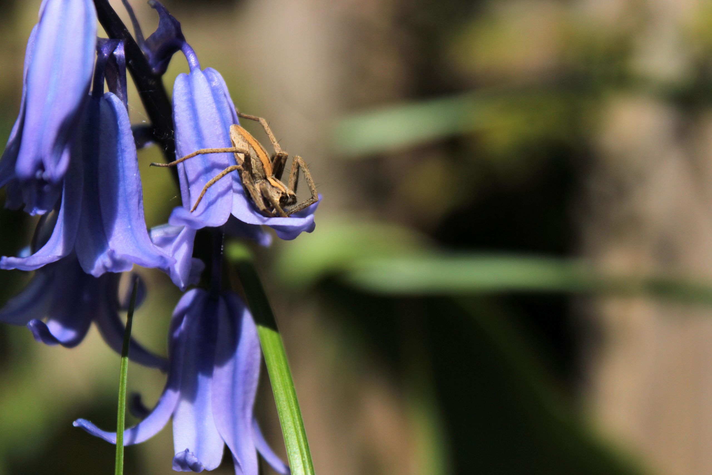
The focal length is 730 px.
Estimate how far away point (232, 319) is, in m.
0.080
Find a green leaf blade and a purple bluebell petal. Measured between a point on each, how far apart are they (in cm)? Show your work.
Green leaf blade: pixel (276, 370), depth ≈ 6.9 cm
Purple bluebell petal: pixel (198, 386), depth ≈ 7.9 cm
Difference in the image plane ≈ 1.0 cm
Depth difference = 7.9 − 6.9 = 1.0 cm
Straight-line distance = √(difference in the image plane² + depth difference²) = √(1.0² + 1.0²) = 1.4 cm
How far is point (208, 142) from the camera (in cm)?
7.5
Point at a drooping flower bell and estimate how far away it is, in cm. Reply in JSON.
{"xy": [209, 387], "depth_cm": 7.9}
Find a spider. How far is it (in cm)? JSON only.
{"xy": [259, 172], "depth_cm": 8.1}
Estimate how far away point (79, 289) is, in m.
0.080
